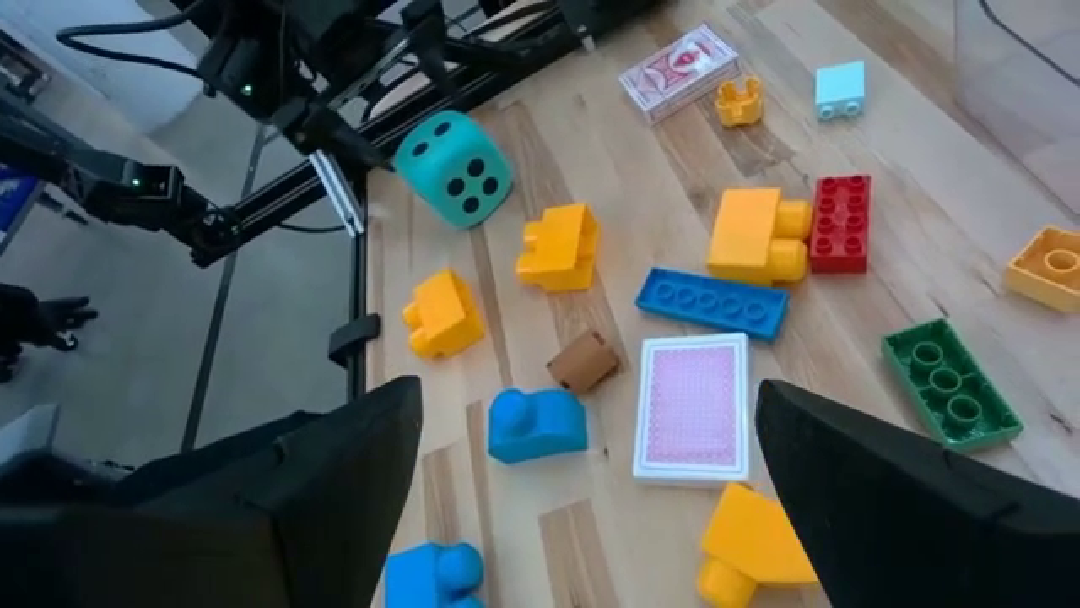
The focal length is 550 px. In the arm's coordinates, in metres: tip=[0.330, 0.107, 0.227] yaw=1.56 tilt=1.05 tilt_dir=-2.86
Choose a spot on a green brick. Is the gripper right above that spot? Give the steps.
Green brick: at (966, 412)
Where the gripper would land: (759, 571)
Error right in the image ≈ 0.111 m
Error up in the image ≈ 0.065 m
Image right, in the arm's axes = (cos(yaw), sin(yaw)) = (cos(1.56), sin(1.56)) = (0.011, 1.000)
Image up, in the arm's axes = (-sin(yaw), cos(yaw)) = (-1.000, 0.011)
Move = error right × image right + error up × image up = 0.111 × (0.011, 1.000) + 0.065 × (-1.000, 0.011) = (-0.064, 0.112) m
Goal = tip + move = (0.330, 0.107) + (-0.064, 0.112) = (0.266, 0.219) m
Distance to move = √((-0.064)² + 0.112²) = 0.129 m
Lined up (within 0.02 m)? 0.129 ≥ 0.02, so no
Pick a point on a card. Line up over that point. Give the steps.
Card: at (692, 445)
Where the gripper would land: (759, 571)
Error right in the image ≈ -0.024 m
Error up in the image ≈ 0.071 m
Image right, in the arm's axes = (cos(yaw), sin(yaw)) = (cos(1.56), sin(1.56)) = (0.011, 1.000)
Image up, in the arm's axes = (-sin(yaw), cos(yaw)) = (-1.000, 0.011)
Move = error right × image right + error up × image up = -0.024 × (0.011, 1.000) + 0.071 × (-1.000, 0.011) = (-0.071, -0.023) m
Goal = tip + move = (0.330, 0.107) + (-0.071, -0.023) = (0.259, 0.084) m
Distance to move = √((-0.071)² + (-0.023)²) = 0.075 m
Already lined up (within 0.02 m)? 0.075 ≥ 0.02, so no
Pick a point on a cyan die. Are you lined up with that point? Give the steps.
Cyan die: at (451, 162)
Where the gripper would land: (759, 571)
Error right in the image ≈ -0.181 m
Error up in the image ≈ 0.338 m
Image right, in the arm's axes = (cos(yaw), sin(yaw)) = (cos(1.56), sin(1.56)) = (0.011, 1.000)
Image up, in the arm's axes = (-sin(yaw), cos(yaw)) = (-1.000, 0.011)
Move = error right × image right + error up × image up = -0.181 × (0.011, 1.000) + 0.338 × (-1.000, 0.011) = (-0.340, -0.177) m
Goal = tip + move = (0.330, 0.107) + (-0.340, -0.177) = (-0.010, -0.070) m
Distance to move = √((-0.340)² + (-0.177)²) = 0.383 m
Lined up (within 0.02 m)? 0.383 ≥ 0.02, so no
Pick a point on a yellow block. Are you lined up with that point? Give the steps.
Yellow block: at (1043, 269)
Where the gripper would land: (759, 571)
Error right in the image ≈ 0.172 m
Error up in the image ≈ 0.132 m
Image right, in the arm's axes = (cos(yaw), sin(yaw)) = (cos(1.56), sin(1.56)) = (0.011, 1.000)
Image up, in the arm's axes = (-sin(yaw), cos(yaw)) = (-1.000, 0.011)
Move = error right × image right + error up × image up = 0.172 × (0.011, 1.000) + 0.132 × (-1.000, 0.011) = (-0.130, 0.173) m
Goal = tip + move = (0.330, 0.107) + (-0.130, 0.173) = (0.200, 0.280) m
Distance to move = √((-0.130)² + 0.173²) = 0.216 m
Lined up (within 0.02 m)? 0.216 ≥ 0.02, so no
